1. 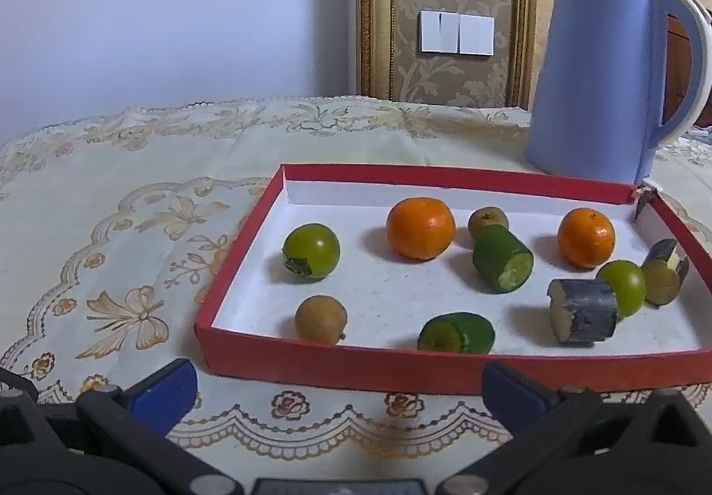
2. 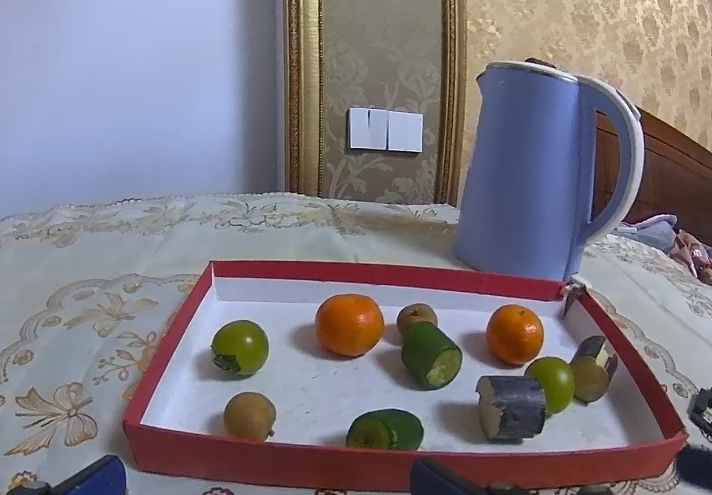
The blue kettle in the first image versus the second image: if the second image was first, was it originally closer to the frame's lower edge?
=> Yes
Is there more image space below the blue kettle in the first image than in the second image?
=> Yes
